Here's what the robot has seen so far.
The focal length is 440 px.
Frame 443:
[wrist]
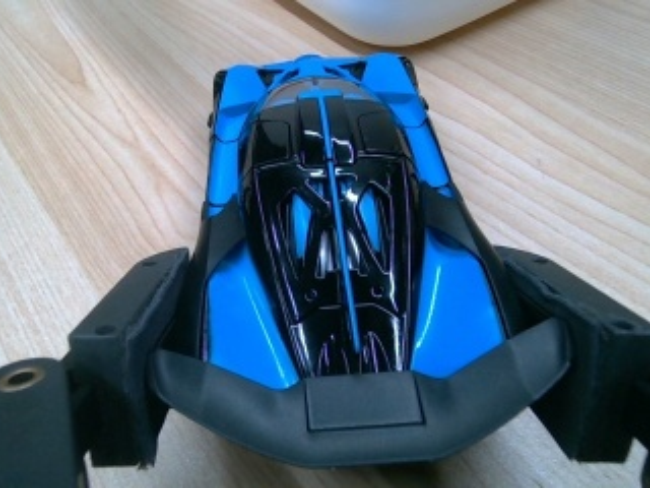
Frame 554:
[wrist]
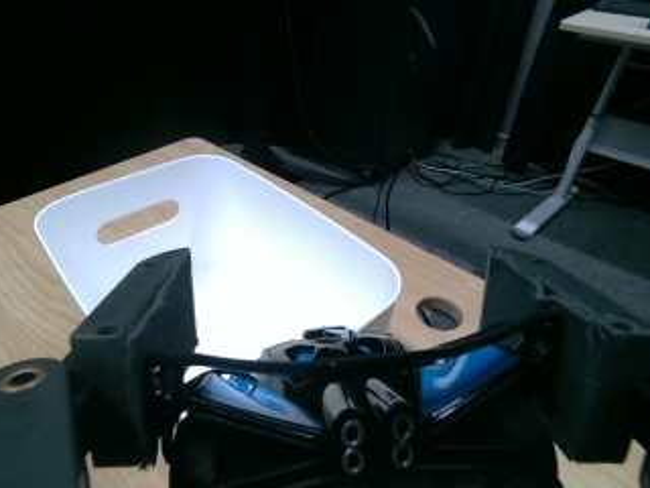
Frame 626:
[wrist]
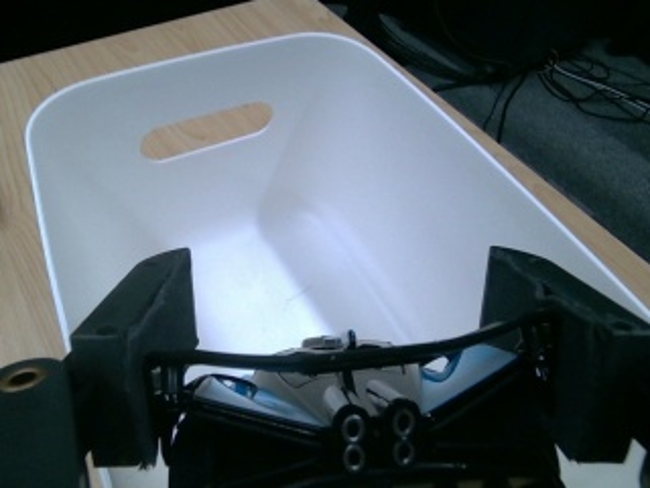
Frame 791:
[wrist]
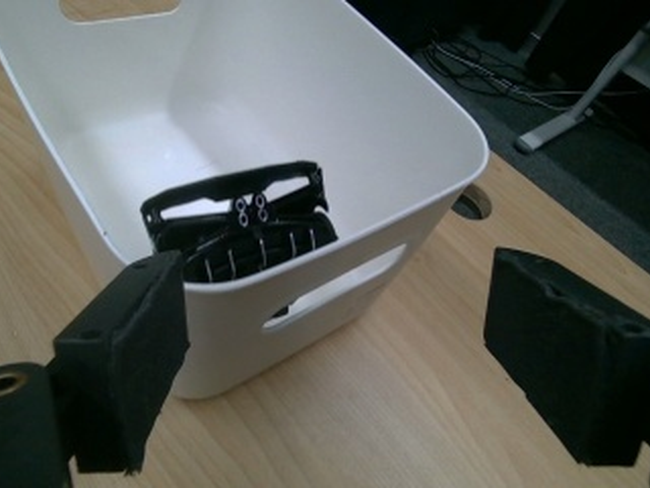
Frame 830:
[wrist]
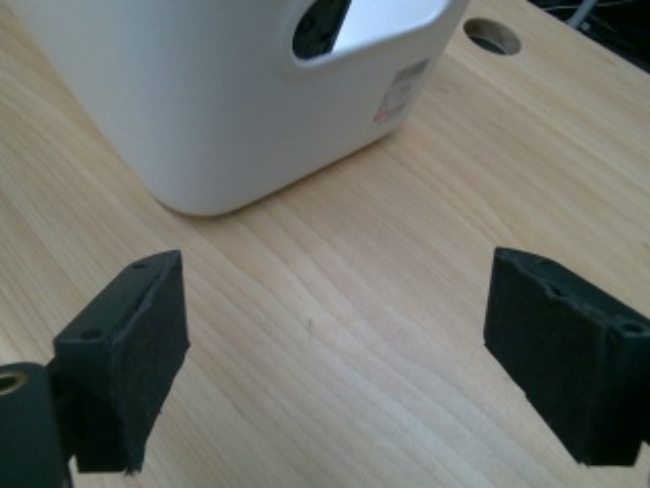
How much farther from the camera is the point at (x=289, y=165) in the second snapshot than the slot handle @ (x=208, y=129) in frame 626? 1.582 meters.
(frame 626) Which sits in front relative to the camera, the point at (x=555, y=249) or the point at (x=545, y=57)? The point at (x=555, y=249).
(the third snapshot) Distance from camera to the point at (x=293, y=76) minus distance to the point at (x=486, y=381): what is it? 0.186 meters.
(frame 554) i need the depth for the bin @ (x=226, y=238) 0.464 meters.
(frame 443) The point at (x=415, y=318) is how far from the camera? 0.077 meters.
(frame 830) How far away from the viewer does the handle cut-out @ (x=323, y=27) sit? 0.170 meters.
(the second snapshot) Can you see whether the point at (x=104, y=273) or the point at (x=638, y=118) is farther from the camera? The point at (x=638, y=118).
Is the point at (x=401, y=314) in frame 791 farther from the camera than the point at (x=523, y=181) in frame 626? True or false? False.
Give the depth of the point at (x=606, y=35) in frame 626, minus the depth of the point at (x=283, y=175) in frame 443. 1.812 meters.
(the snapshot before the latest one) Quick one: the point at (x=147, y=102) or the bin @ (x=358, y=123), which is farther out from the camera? The point at (x=147, y=102).
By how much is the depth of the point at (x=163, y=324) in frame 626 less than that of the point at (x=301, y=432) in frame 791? 0.182 meters.
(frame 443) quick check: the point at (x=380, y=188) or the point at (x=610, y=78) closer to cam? The point at (x=380, y=188).
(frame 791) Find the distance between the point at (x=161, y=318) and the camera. 0.079 meters.
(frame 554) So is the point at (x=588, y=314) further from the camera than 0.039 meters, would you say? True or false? True.
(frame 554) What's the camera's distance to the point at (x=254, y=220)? 0.439 meters.
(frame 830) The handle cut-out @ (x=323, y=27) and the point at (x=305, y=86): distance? 0.025 meters.
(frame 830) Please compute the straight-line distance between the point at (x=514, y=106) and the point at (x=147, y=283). 0.308 meters.
